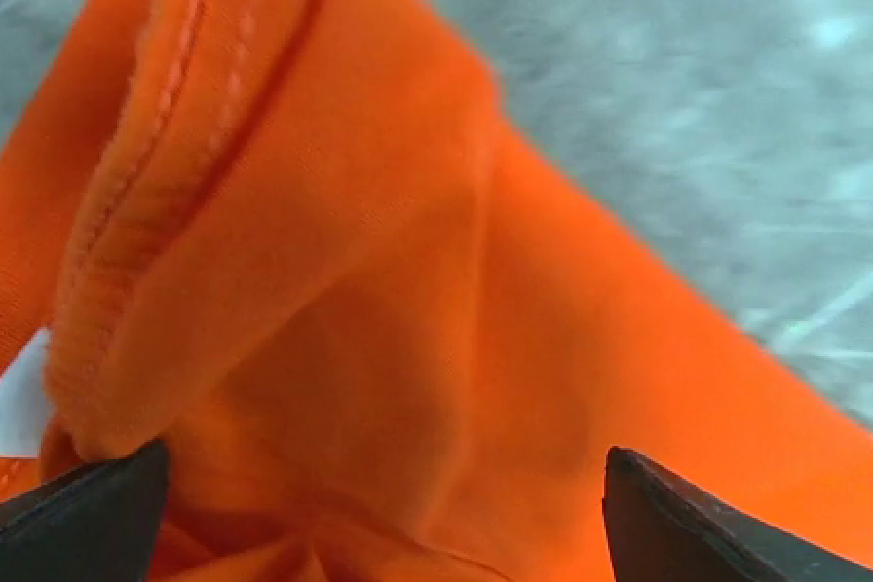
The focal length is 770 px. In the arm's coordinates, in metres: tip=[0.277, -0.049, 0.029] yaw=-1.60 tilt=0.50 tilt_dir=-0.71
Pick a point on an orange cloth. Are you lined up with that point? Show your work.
Orange cloth: at (279, 224)
Going straight down, the gripper lands at: (377, 452)
Error right in the picture: about -0.017 m
Error up in the picture: about 0.050 m
Picture right, in the arm's axes = (cos(yaw), sin(yaw)) = (cos(-1.60), sin(-1.60)) = (-0.029, -1.000)
Picture up, in the arm's axes = (-sin(yaw), cos(yaw)) = (1.000, -0.029)
Move = error right * picture right + error up * picture up = -0.017 * (-0.029, -1.000) + 0.050 * (1.000, -0.029) = (0.050, 0.016) m
Goal = tip + move = (0.277, -0.049) + (0.050, 0.016) = (0.327, -0.033) m
Distance to move = sqrt(0.050^2 + 0.016^2) = 0.052 m
Lined up (within 0.02 m)? 0.052 >= 0.02, so no
